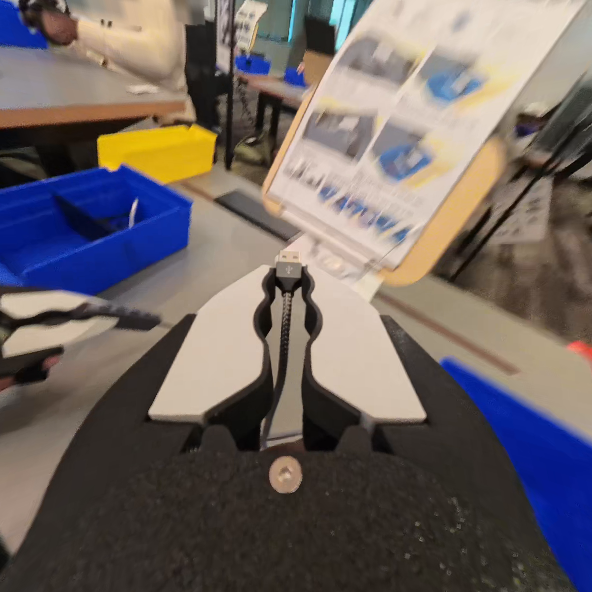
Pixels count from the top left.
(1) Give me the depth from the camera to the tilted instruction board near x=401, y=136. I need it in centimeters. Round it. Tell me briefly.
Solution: About 41 centimeters.
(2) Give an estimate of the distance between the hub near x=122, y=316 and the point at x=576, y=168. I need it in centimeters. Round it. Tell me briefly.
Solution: Best guess: 614 centimeters.
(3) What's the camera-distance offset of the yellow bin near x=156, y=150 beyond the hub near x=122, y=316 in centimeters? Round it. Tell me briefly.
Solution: 34 centimeters.
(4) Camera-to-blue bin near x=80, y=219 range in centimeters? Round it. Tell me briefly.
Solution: About 47 centimeters.
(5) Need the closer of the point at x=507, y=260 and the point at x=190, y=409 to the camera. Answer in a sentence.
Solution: I'd say the point at x=190, y=409.
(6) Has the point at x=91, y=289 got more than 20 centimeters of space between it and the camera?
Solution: Yes
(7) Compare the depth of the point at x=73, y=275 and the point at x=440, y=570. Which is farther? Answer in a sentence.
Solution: The point at x=73, y=275 is deeper.
